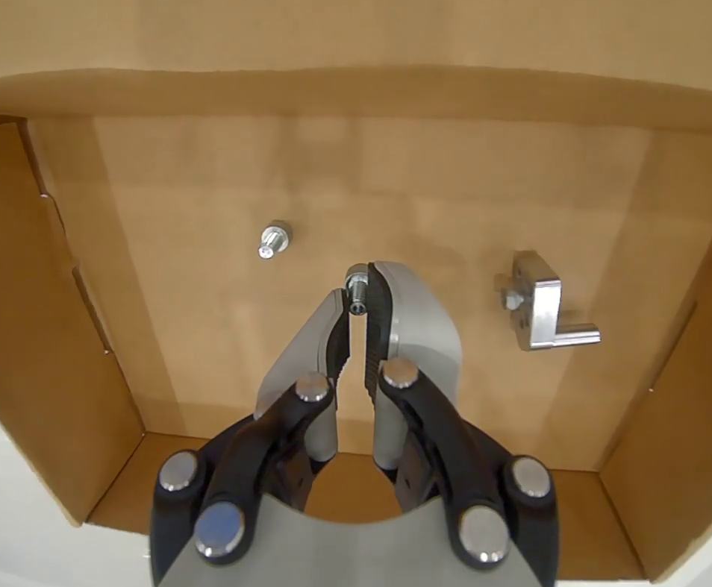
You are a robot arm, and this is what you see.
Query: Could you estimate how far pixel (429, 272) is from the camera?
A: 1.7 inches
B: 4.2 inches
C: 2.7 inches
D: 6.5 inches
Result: D
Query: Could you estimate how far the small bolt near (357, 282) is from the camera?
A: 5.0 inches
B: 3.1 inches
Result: A
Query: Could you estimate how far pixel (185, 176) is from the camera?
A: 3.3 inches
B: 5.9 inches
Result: B
